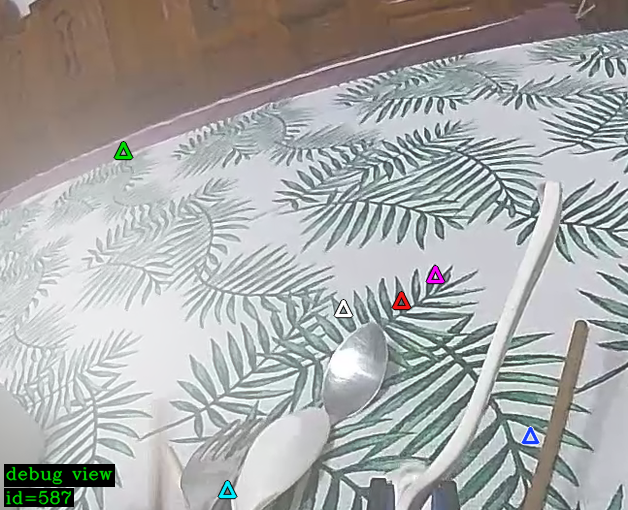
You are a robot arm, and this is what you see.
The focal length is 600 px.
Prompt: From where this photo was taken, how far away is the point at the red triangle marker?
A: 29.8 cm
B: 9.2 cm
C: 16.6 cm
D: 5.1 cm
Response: A: 29.8 cm

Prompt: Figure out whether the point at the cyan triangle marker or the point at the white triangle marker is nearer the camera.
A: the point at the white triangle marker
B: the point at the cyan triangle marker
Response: B: the point at the cyan triangle marker

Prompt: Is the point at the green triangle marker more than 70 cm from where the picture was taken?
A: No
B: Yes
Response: B: Yes

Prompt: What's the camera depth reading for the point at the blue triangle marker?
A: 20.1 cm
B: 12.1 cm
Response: A: 20.1 cm

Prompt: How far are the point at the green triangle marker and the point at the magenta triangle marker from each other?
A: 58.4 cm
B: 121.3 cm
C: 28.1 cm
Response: B: 121.3 cm

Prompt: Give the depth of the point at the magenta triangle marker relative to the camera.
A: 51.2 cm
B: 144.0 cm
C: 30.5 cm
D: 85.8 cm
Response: C: 30.5 cm

